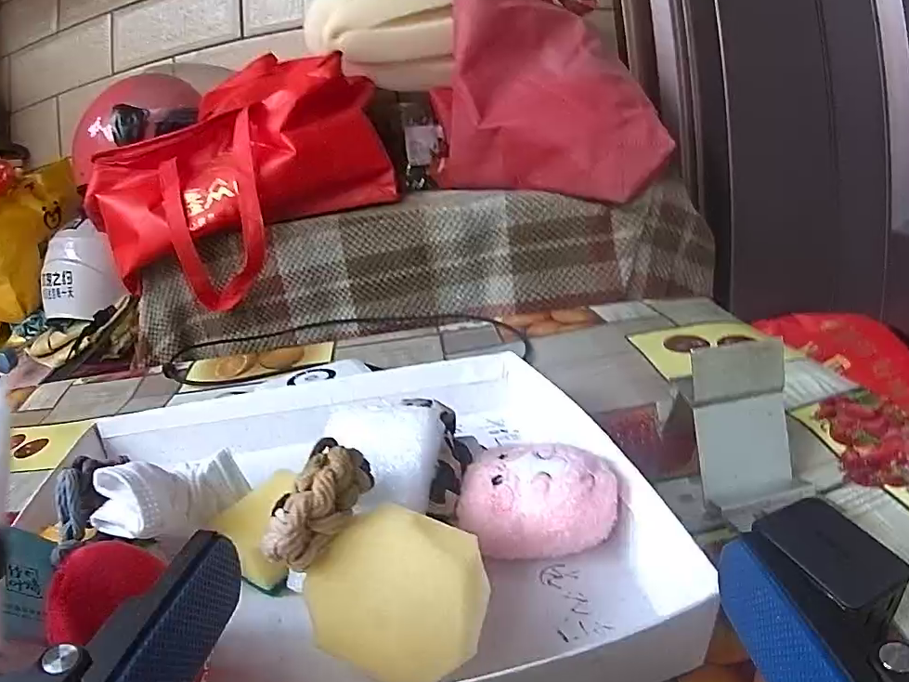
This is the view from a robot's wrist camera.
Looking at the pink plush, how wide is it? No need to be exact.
About 71 millimeters.
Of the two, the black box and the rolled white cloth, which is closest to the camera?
The black box is closer to the camera.
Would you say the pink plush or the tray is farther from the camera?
The more distant is the pink plush.
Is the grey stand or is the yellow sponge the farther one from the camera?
the grey stand
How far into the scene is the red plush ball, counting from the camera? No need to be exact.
Maybe 146 millimeters.
